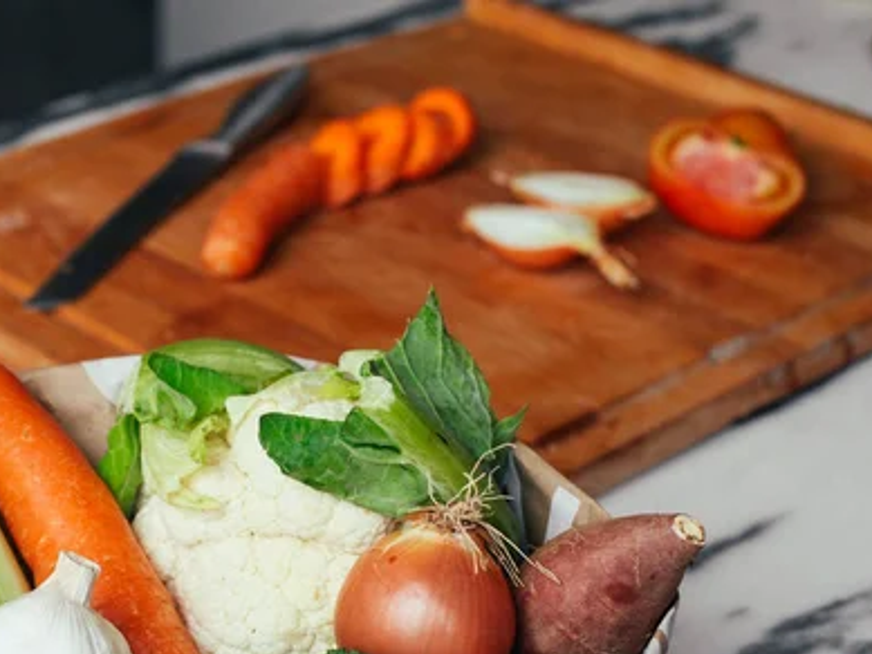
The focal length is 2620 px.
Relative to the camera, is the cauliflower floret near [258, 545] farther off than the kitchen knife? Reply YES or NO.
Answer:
NO
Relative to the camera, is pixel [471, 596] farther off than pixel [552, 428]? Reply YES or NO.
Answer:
NO
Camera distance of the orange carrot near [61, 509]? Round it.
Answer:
109 centimeters
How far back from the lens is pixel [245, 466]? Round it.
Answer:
107 centimeters
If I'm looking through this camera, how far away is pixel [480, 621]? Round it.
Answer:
97 centimeters
